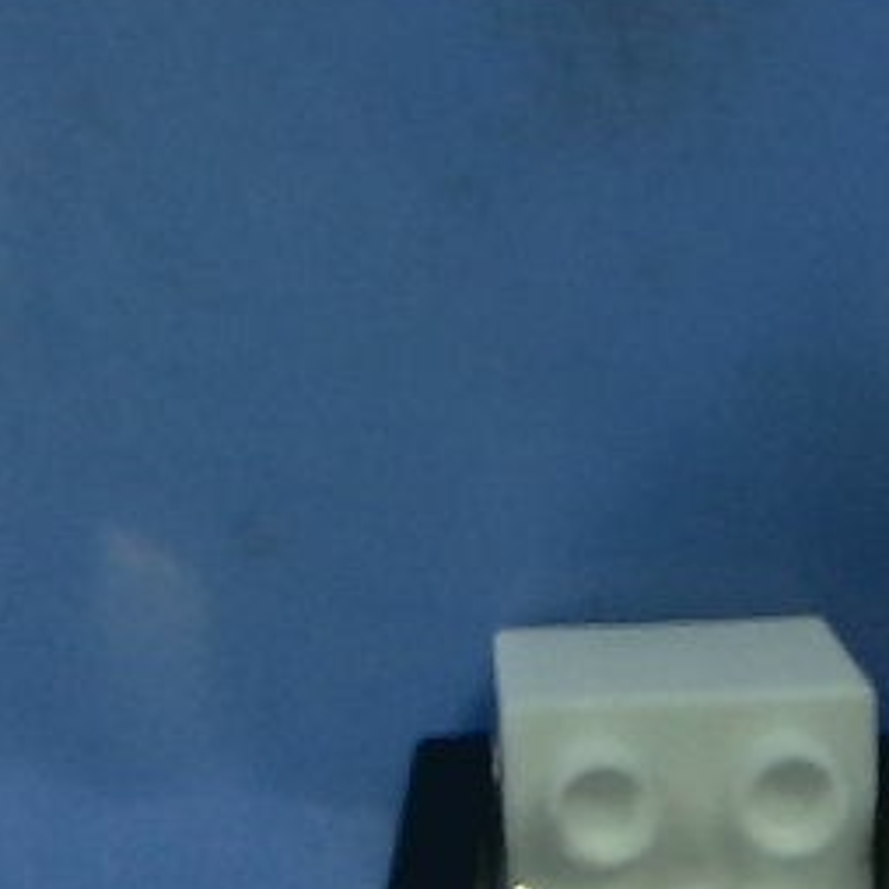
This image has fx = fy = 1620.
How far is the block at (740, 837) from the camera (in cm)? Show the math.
Physical span ≈ 3.1 cm
Edges: (505, 845), (868, 833)
Span in the image = √((868 − 505)² + (845 − 833)²) = 363 px
Depth = focal length × physical span ÷ span in the image = 1620 × 3.1 ÷ 363 = 13.8 cm
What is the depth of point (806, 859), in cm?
13.8
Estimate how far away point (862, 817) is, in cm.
13.8
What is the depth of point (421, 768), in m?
0.149
